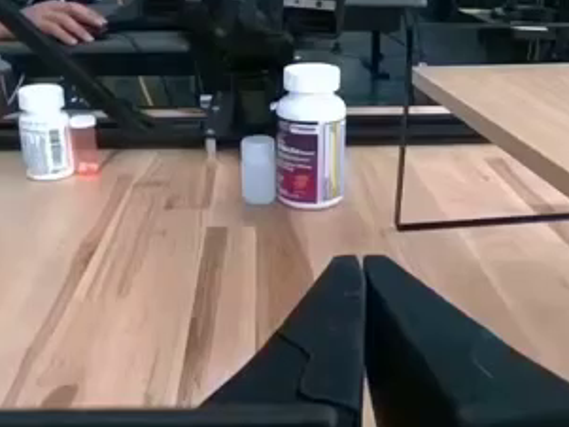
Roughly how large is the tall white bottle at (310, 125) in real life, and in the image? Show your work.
Physical size ≈ 13.7 cm
Opposite edges: (310, 63), (310, 208)
Size in pixels = 208 − 63 = 145 px
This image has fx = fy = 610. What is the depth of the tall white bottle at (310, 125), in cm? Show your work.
Depth = focal length × physical size ÷ size in pixels = 610 × 13.7 ÷ 145 = 57.6 cm
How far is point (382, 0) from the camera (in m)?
1.166
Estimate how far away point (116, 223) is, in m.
0.555
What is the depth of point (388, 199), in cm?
61.2
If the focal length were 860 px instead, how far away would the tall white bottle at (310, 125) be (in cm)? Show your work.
Depth = focal length × physical size ÷ size in pixels = 860 × 13.7 ÷ 145 = 81.3 cm
